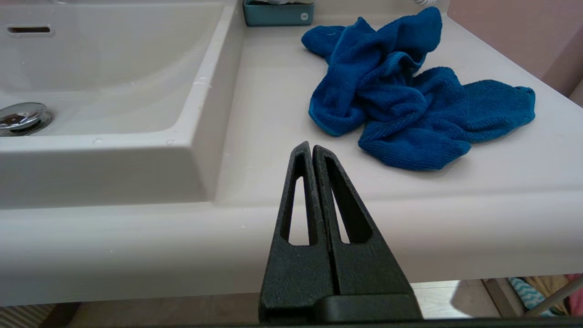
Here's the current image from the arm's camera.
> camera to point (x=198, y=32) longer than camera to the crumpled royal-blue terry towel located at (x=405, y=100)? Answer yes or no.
yes
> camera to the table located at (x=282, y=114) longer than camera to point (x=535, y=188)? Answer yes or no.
yes
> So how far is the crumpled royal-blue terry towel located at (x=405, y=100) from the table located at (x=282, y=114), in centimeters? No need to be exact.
12 centimeters
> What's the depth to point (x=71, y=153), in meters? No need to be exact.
0.18 meters
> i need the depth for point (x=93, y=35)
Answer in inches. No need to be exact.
17 inches
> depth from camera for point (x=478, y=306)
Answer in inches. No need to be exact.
35 inches
